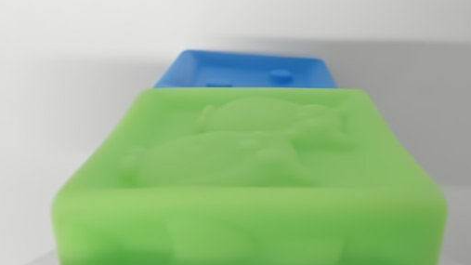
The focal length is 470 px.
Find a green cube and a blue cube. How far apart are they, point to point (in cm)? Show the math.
Green cube: pixel (227, 202), depth ≈ 6.9 cm
Blue cube: pixel (196, 67), depth ≈ 16.3 cm
Difference across the image ≈ 3.1 cm
Depth difference = 16.3 - 6.9 = 9.4 cm
Straight-line distance = √(difference across the image² + depth difference²) = √(3.1² + 9.4²) = 9.9 cm
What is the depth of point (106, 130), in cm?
18.4
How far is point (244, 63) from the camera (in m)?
0.170
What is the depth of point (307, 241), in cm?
7.1
